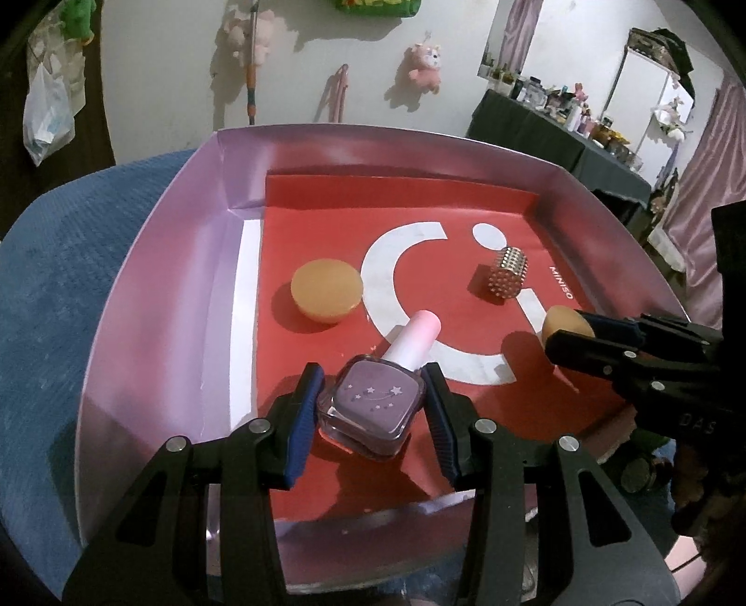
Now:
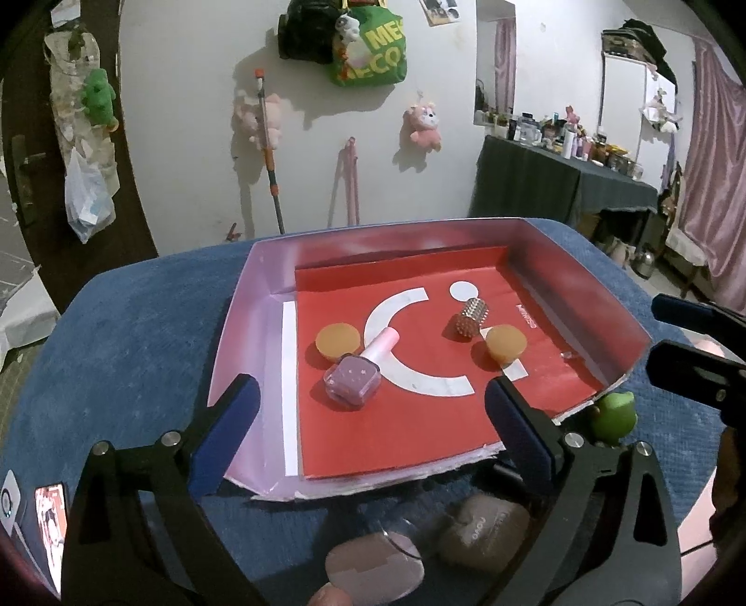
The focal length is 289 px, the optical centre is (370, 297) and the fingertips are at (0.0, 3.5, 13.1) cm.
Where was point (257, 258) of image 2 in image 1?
[216, 155]
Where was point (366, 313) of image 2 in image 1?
[364, 246]
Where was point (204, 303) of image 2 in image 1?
[142, 220]
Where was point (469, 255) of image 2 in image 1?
[494, 194]
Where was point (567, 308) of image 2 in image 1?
[594, 279]
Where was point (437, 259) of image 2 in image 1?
[456, 189]
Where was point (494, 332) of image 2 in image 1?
[534, 296]
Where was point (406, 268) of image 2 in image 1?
[418, 193]
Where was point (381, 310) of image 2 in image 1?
[385, 243]
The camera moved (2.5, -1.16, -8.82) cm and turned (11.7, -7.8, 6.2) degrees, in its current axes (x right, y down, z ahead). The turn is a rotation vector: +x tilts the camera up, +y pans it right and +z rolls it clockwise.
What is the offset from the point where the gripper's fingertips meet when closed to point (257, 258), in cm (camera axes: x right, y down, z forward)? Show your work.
Same point in image 1: (216, 155)
Lens distortion: too large to triangulate
Depth ~ 26.8 cm
Right of the camera ~ -11.2 cm
Down from the camera ~ -3.8 cm
Offset = (right, down, depth) - fingertips = (-11.2, -3.8, 26.8) - (0.0, 3.5, 13.1) = (-11.2, -7.3, 13.7) cm
Between the fingers? no
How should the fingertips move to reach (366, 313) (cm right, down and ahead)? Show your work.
Same point in image 1: (364, 246)
Lens distortion: small
With the camera's turn undone = (364, 246) rotated by (-11.7, 7.8, -6.2) degrees = (401, 304)
Parallax in x = 401 - 366 = 35 px
Pixels from centre = 401 - 370 = 31 px
Depth = (focal length * move right - pixels from centre * move ahead) / parallax = (289 * 2.5 - 31 * (-8.82)) / 35 = (722.5 - (-273.42)) / 35 = 995.92 / 35 = 28.5 cm
Right of the camera = (x - centre x) * depth / focal length = (366 - 370) * 28.5 / 289 = -0.4 cm
Down from the camera = (y - centre y) * depth / focal length = (313 - 297) * 28.5 / 289 = 1.6 cm
Offset = (right, down, depth) - fingertips = (-0.4, 1.6, 28.5) - (0.0, 3.5, 13.1) = (-0.4, -1.9, 15.4) cm
Between the fingers? no
